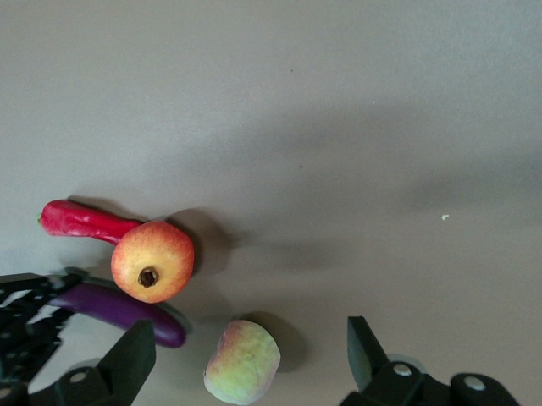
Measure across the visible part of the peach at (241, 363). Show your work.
True size ≈ 6.2 cm
Opposite edges: (216, 351), (273, 378)
Size in pixels = √((273 - 216)² + (378 - 351)²) = 63 px
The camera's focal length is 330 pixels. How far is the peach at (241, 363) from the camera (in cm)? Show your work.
Distance = focal length · true size / size in pixels = 330 · 6.2 / 63 = 32.5 cm
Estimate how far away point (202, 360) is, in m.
0.405
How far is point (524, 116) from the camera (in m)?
0.214
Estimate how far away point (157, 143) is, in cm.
32.0
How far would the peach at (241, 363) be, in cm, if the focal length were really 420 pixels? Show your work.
Distance = focal length · true size / size in pixels = 420 · 6.2 / 63 = 41.3 cm
